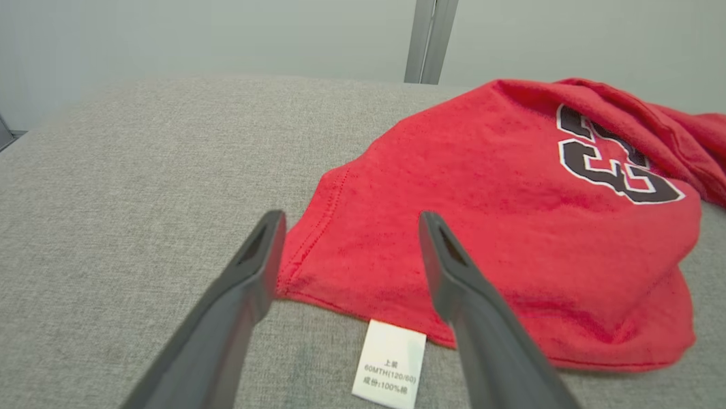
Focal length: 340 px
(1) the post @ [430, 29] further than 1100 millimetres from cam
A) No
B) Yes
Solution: A
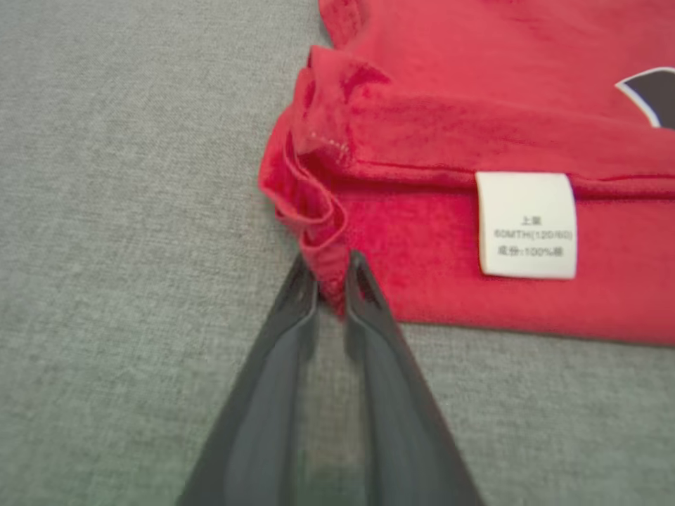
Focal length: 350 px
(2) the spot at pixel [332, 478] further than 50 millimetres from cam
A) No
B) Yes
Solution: B
